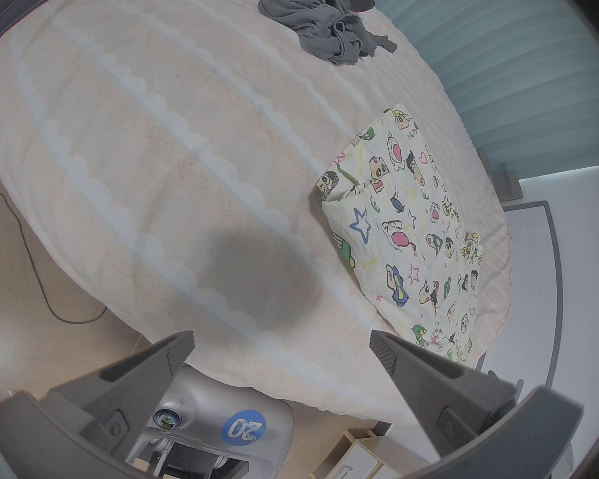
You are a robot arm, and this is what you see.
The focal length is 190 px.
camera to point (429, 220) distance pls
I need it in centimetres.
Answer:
About 28.3 centimetres
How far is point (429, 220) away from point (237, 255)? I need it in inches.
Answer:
About 12.1 inches
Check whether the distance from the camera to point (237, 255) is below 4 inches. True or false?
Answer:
False
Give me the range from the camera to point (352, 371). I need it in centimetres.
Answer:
About 17.9 centimetres
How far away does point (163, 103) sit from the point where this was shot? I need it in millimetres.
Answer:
About 106 millimetres
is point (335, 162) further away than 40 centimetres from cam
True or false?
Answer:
False
